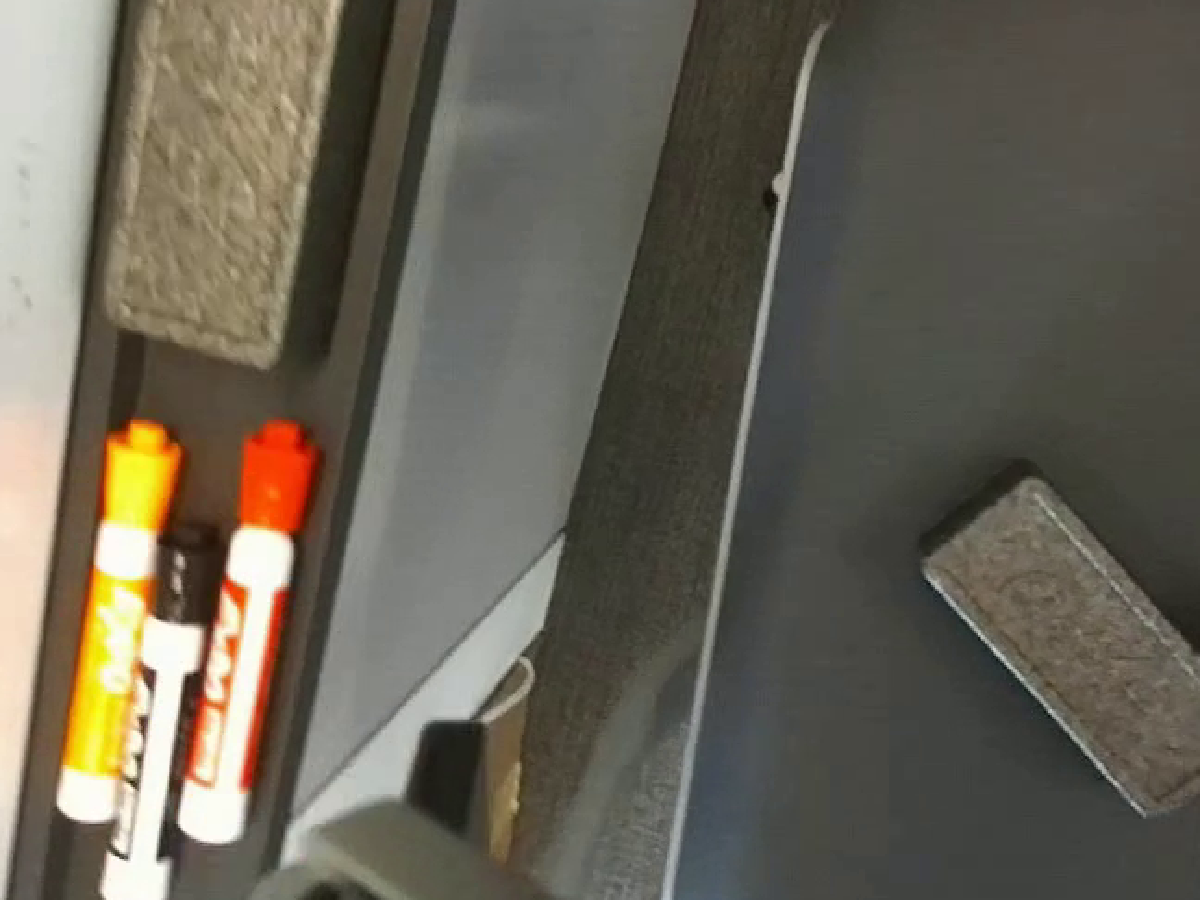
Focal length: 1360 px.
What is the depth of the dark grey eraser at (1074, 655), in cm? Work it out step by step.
Physical size ≈ 5.0 cm
Endpoints: (1030, 695), (1144, 592)
Size in pixels = sqrt((1144 - 1030)^2 + (695 - 592)^2) = 154 px
Distance = focal length * physical size / size in pixels = 1360 * 5.0 / 154 = 44.2 cm
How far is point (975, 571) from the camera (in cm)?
46.2
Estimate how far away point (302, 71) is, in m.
0.320
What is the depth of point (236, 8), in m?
0.319
